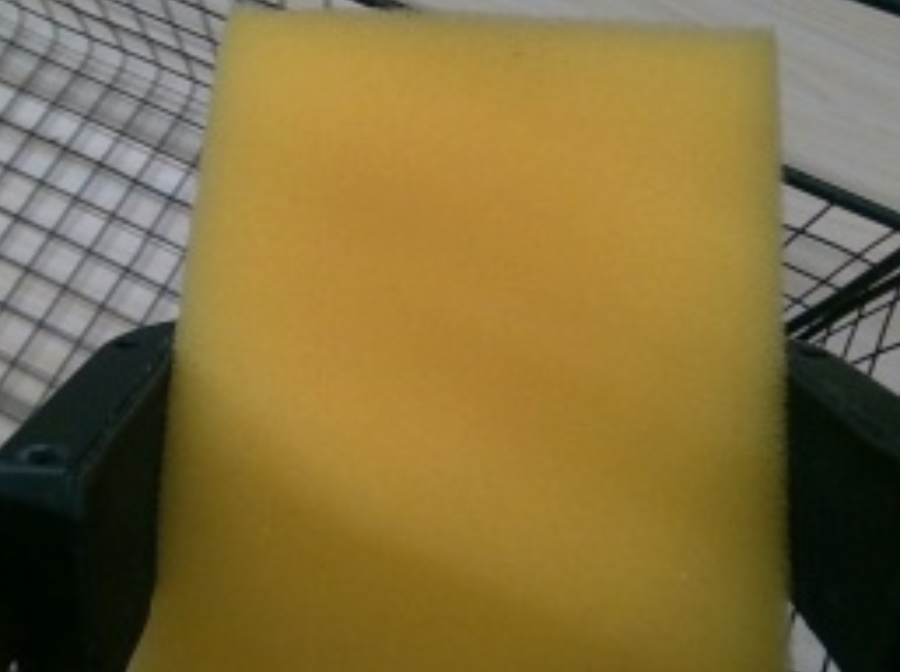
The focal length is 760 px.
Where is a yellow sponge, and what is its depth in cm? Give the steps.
Pixel: (471, 505)
Edge pixels: (176, 372), (779, 372)
Apparent size = 779 - 176 = 603 px
Physical size ≈ 6.6 cm
Depth = focal length * physical size / apparent size = 760 * 6.6 / 603 = 8.3 cm
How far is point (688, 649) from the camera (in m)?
0.08
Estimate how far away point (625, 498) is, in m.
0.08
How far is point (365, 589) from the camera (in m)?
0.08
